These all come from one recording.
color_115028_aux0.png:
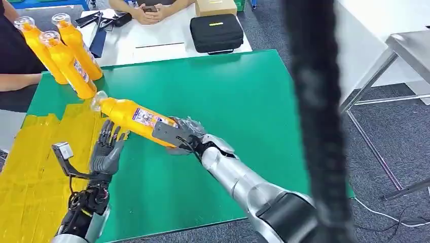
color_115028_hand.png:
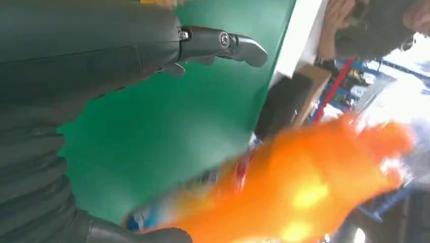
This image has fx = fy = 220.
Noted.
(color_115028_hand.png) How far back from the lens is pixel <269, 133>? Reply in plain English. Roughly 826 millimetres.
